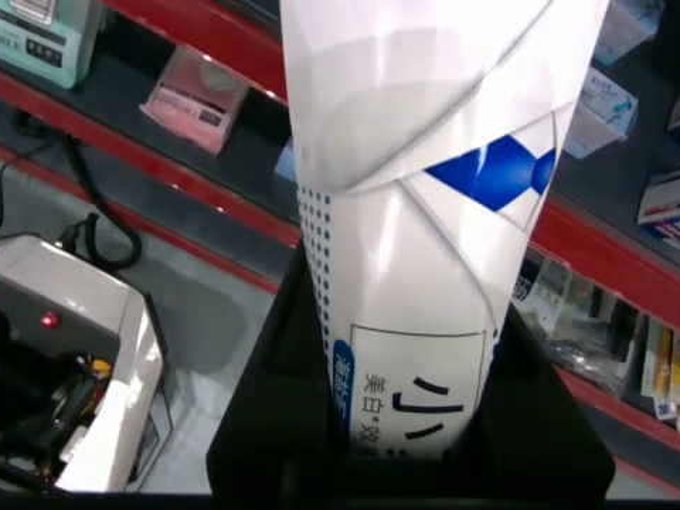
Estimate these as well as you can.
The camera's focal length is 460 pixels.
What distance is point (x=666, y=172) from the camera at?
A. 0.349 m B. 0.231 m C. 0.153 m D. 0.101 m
A.
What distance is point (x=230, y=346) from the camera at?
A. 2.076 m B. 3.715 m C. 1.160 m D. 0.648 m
C.
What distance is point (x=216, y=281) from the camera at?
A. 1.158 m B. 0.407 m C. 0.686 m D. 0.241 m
A.
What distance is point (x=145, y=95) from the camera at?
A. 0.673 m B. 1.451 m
A.
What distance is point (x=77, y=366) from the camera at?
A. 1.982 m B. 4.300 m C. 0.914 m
C.
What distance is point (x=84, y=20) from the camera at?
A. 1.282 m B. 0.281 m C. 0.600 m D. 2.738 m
C.
